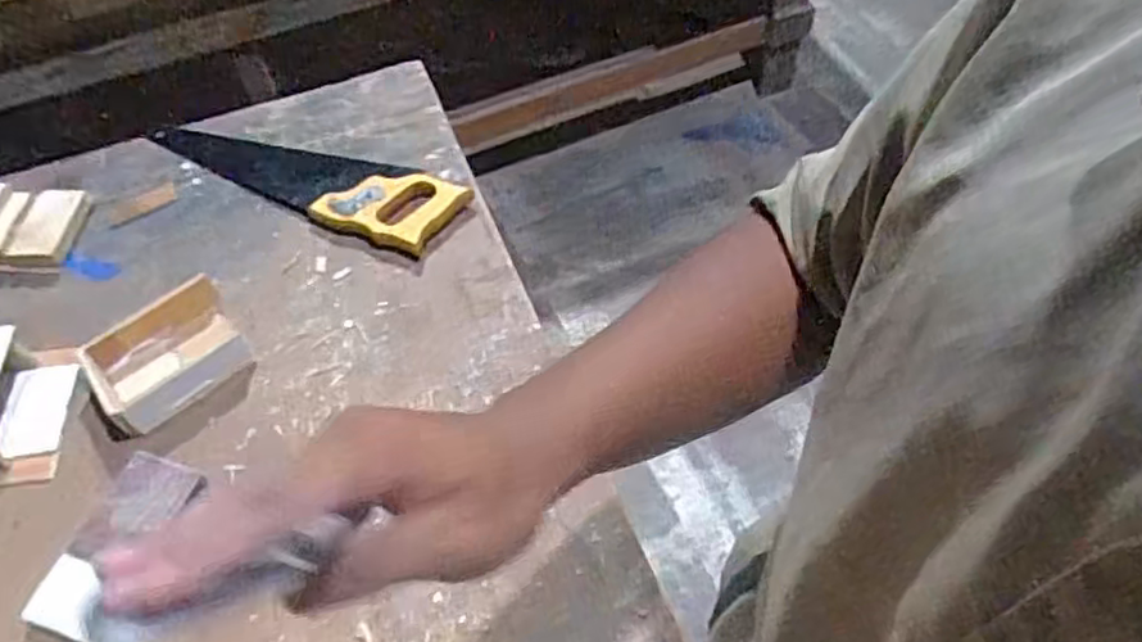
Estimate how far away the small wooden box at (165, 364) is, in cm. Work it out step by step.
Endpoints: (97, 401), (229, 319)
True span ~ 14.8 cm
Apparent span = sqrt((229 - 97)**2 + (401 - 319)**2) = 155 px
Focal length ~ 850 px
Distance = focal length * true span / apparent span = 850 * 14.8 / 155 = 81.2 cm
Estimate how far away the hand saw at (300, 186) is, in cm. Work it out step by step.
Endpoints: (155, 132), (449, 224)
True span ~ 34.1 cm
Apparent span = sqrt((449 - 155)**2 + (224 - 132)**2) = 308 px
Distance = focal length * true span / apparent span = 850 * 34.1 / 308 = 94.1 cm
